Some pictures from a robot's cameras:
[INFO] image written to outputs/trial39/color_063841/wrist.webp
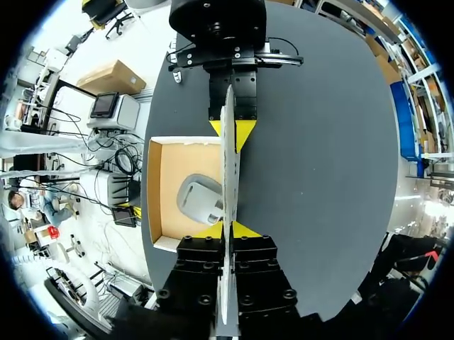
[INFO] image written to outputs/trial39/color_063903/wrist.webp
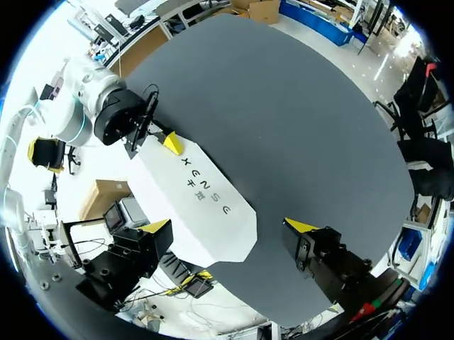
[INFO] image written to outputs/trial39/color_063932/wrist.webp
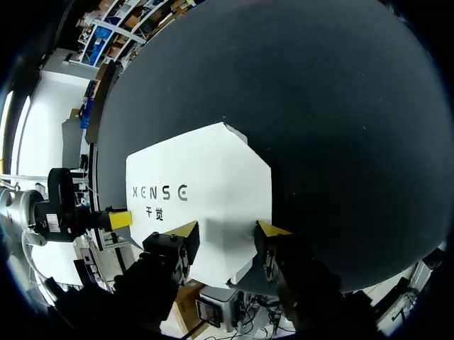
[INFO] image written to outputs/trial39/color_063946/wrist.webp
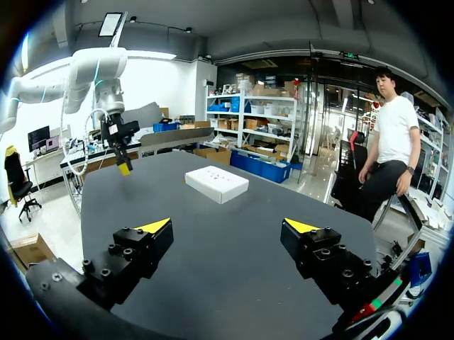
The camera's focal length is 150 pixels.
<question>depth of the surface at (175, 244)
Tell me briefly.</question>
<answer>28.9 cm from the camera.</answer>
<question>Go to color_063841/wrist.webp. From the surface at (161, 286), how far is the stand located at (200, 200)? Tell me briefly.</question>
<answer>29.0 cm or so.</answer>
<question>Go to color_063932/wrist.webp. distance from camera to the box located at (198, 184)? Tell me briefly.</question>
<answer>Its depth is about 12.2 cm.</answer>
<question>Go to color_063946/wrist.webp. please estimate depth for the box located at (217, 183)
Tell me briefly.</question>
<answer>Roughly 50.5 cm.</answer>
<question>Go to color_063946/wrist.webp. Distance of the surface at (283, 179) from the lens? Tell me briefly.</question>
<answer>239.6 cm or so.</answer>
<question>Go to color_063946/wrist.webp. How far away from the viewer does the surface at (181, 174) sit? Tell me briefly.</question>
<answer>Around 64.1 cm.</answer>
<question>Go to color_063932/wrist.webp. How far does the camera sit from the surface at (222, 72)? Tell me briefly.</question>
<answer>17.1 cm, roughly.</answer>
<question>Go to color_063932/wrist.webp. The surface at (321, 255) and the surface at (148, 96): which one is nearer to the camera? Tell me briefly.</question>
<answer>The closer one is the surface at (321, 255).</answer>
